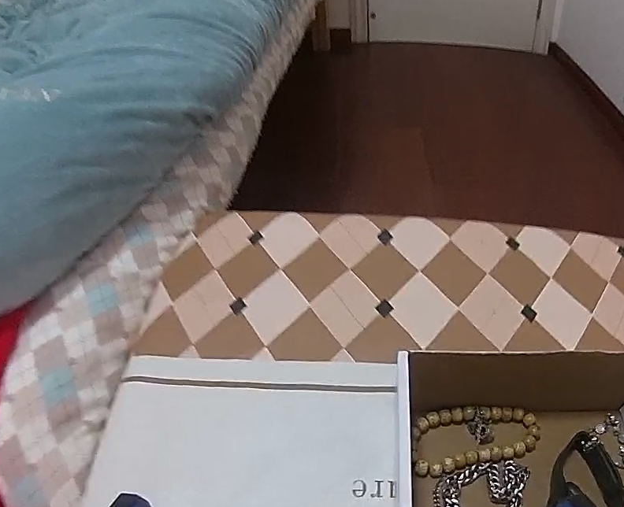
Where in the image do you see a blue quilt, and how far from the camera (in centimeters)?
(32,138), 36.7 centimeters

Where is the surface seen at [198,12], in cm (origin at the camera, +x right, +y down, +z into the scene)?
(-15.6, -33.7, 59.4)

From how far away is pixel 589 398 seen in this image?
0.288 meters

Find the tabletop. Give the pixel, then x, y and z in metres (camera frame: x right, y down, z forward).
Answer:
(347,287), at (0.030, 0.029, 0.407)

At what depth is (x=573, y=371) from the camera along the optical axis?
0.270m

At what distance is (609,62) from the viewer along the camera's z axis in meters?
1.494

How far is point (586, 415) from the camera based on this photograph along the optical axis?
296mm

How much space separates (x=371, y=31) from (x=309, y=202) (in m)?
1.310

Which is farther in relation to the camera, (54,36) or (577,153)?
(577,153)

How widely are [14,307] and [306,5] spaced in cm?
114.7

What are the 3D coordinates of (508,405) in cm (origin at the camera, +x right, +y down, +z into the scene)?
(13.5, 10.0, 30.0)

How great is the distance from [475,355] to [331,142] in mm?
1268

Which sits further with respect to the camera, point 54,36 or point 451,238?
point 54,36

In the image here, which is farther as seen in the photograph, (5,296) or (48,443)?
(5,296)

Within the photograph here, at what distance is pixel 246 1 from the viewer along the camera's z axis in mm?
708

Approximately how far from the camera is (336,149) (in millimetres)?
1430

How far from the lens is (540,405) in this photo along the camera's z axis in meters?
0.296

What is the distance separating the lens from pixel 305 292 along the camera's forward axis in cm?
40.7

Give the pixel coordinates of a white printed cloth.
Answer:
[253, 453]

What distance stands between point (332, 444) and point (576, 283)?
0.263 meters
